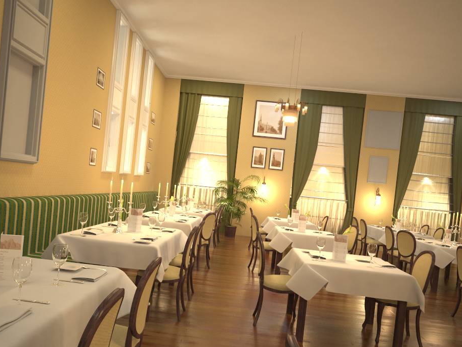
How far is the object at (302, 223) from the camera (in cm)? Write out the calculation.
Opposite edges: (303, 215), (301, 232)
True size ≈ 29.1 cm
Size in the image = √((303 − 301)² + (232 − 215)²) = 17 px
Focal length ≈ 450 px
Depth = focal length × true size / size in the image = 450 × 29.1 / 17 = 770.3 cm
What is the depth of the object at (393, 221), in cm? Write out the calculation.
Opposite edges: (392, 214), (396, 230)
True size ≈ 39.7 cm
Size in the image = √((396 − 392)² + (230 − 214)²) = 16 px
Depth = focal length × true size / size in the image = 450 × 39.7 / 16 = 1116.6 cm
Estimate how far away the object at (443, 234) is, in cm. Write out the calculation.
Opposite edges: (440, 225), (443, 242)
True size ≈ 30.8 cm
Size in the image = √((443 − 440)² + (242 − 225)²) = 17 px
Depth = focal length × true size / size in the image = 450 × 30.8 / 17 = 815.3 cm
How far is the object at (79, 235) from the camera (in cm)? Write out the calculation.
Opposite edges: (69, 235), (86, 235)
True size ≈ 17.4 cm
Size in the image = 86 − 69 = 17 px
Depth = focal length × true size / size in the image = 450 × 17.4 / 17 = 460.6 cm
